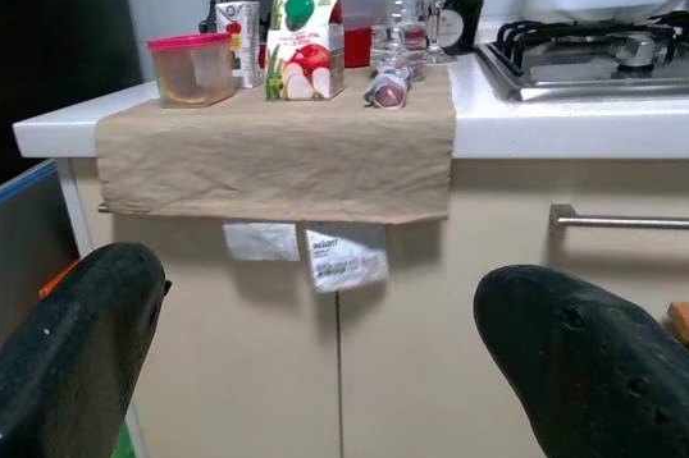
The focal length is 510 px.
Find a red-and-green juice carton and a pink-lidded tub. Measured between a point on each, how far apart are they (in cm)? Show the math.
Red-and-green juice carton: pixel (306, 35), depth ≈ 49.0 cm
Pink-lidded tub: pixel (192, 65), depth ≈ 49.7 cm
Difference across the image ≈ 11.4 cm
Depth difference = 49.7 - 49.0 = 0.7 cm
Straight-line distance = √(difference across the image² + depth difference²) = √(11.4² + 0.7²) = 11.4 cm
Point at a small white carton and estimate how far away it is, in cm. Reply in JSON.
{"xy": [241, 35], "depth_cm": 59.7}
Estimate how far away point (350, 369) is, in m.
0.561
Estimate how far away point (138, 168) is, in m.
0.481
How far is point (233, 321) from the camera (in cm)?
57.3
